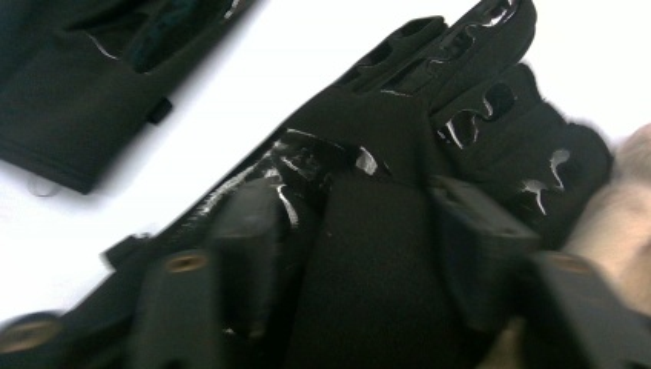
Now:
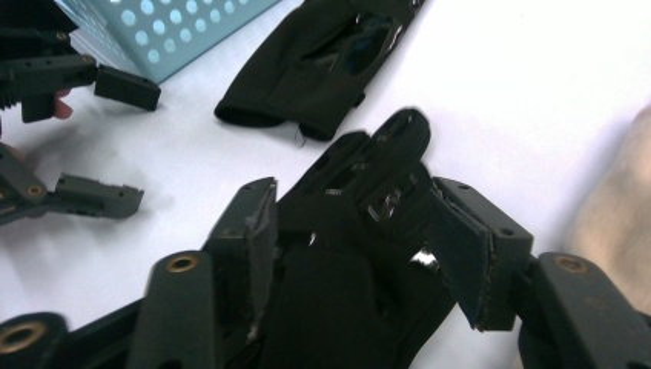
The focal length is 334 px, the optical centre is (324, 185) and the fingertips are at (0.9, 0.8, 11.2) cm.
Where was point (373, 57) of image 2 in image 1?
[189, 36]
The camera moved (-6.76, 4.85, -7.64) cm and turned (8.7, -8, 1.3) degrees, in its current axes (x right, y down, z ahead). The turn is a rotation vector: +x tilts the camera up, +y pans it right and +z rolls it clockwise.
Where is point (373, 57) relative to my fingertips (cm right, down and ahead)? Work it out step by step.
Match in image 1: (189, 36)
Lens distortion: small
Corrected for the turn = (189, 36) rotated by (-8.7, 8, -1.3) degrees = (244, 101)
Disparity in x = 244 - 373 = -129 px
Pixels from centre = 244 - 324 = -80 px
Depth = (focal length · move right - pixels from centre · move ahead) / disparity = (334 · (-6.76) - (-80) · (-7.64)) / (-129) = (-2257.84 - 611.2) / (-129) = -2869.04 / (-129) = 22.2 cm
Right of the camera = (x - centre x) · depth / focal length = (373 - 324) · 22.2 / 334 = 3.3 cm
Down from the camera = (y - centre y) · depth / focal length = (57 - 185) · 22.2 / 334 = -8.5 cm
From the fingertips = (right, down, depth) - fingertips = (3.3, -8.5, 22.2) - (0.9, 0.8, 11.2) = (2.4, -9.3, 11.0) cm
Between the fingers? no
